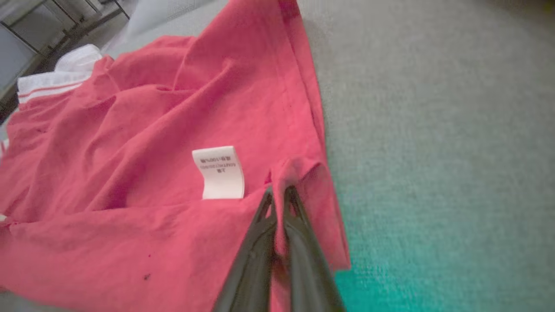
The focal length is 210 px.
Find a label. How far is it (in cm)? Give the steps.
Pixel: (218, 173)
Edges: (213, 147), (226, 198)
Apparent span = √((226 − 213)² + (198 − 147)²) = 53 px
Real span ≈ 3.0 cm
Distance from the camera = focal length × real span ÷ apparent span = 210 × 3.0 ÷ 53 = 11.9 cm
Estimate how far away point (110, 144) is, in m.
0.165
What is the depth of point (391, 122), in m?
0.119
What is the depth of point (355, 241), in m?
0.103
